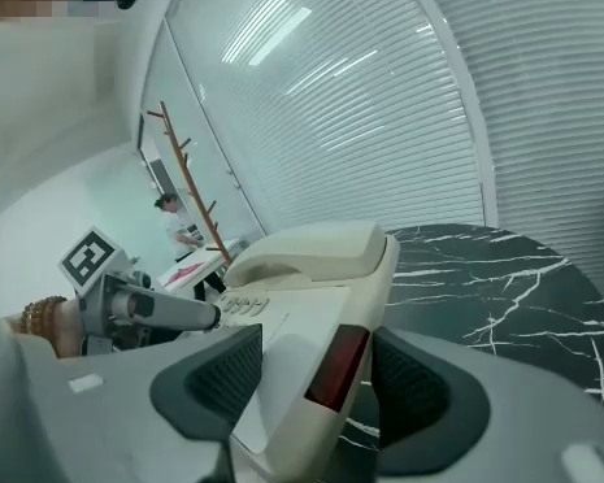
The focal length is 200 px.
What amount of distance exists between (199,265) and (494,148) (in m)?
1.63

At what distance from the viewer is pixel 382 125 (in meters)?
0.52

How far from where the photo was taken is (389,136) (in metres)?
0.53

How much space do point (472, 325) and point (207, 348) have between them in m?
0.38

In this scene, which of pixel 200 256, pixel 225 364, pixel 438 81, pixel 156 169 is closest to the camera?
pixel 225 364

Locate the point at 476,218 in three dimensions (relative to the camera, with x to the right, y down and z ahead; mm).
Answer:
(530, -68, 465)

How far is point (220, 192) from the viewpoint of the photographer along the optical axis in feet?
4.31

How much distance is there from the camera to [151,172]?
8.042 ft

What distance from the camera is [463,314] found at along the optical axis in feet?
0.89

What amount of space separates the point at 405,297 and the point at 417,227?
1.004 ft

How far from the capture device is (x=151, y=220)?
8.179 feet

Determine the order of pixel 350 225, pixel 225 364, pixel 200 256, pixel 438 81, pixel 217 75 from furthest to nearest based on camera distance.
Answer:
pixel 200 256
pixel 217 75
pixel 438 81
pixel 350 225
pixel 225 364

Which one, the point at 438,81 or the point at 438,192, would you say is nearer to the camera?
the point at 438,81

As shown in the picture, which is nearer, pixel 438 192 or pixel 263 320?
pixel 263 320

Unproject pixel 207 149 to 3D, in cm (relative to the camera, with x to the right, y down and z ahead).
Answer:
(-61.7, -58.0, 113.9)

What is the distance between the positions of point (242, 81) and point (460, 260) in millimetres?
1059

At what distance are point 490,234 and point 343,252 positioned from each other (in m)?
0.54

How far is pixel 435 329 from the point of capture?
0.28 meters

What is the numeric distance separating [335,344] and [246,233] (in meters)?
1.38

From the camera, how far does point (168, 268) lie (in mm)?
2623

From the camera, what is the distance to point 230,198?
4.129ft

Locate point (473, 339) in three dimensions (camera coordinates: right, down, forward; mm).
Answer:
(267, 159, 225)

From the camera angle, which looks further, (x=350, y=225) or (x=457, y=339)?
(x=457, y=339)
